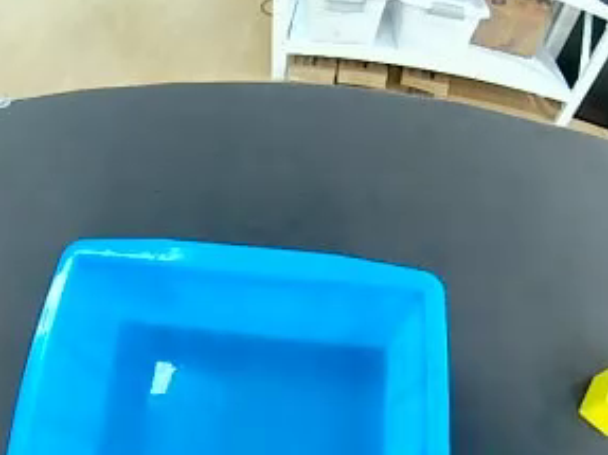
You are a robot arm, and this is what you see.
Estimate the camera's range to the spot at pixel (409, 329). Report lengths in m. Return JSON.
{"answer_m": 0.20}
What distance is the spot at pixel (490, 263) from the camera at in m? Return JSON.
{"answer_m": 0.28}
The spot at pixel (191, 34) or the spot at pixel (399, 297): which one is nearer the camera? Return JSON.
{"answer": "spot at pixel (399, 297)"}
Say the depth of the spot at pixel (534, 89). Report lengths in m. Return JSON.
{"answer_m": 1.48}
Check: the spot at pixel (109, 30) nearer than 3 m to camera? Return JSON.
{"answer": true}
Estimate depth: the spot at pixel (253, 58). Report lengths in m. Return JSON.
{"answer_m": 1.62}
